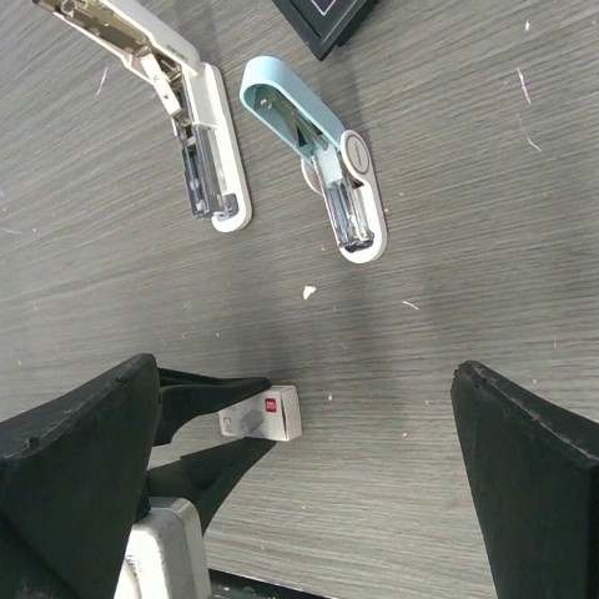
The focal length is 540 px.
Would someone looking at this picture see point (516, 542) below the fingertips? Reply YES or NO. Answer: YES.
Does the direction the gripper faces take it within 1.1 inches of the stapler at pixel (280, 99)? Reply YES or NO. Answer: YES.
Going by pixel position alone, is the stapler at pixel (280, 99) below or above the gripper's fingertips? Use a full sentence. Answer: The stapler at pixel (280, 99) appears above the gripper's fingertips in the 2D image.
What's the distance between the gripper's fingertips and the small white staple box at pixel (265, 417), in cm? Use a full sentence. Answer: Measured at the fingertips, my distance to the small white staple box at pixel (265, 417) is 18.9 centimeters.
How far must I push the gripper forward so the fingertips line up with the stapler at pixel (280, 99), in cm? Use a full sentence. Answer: The forward distance from the fingertips along the gripper's axis to the stapler at pixel (280, 99) is 14.6 centimeters.
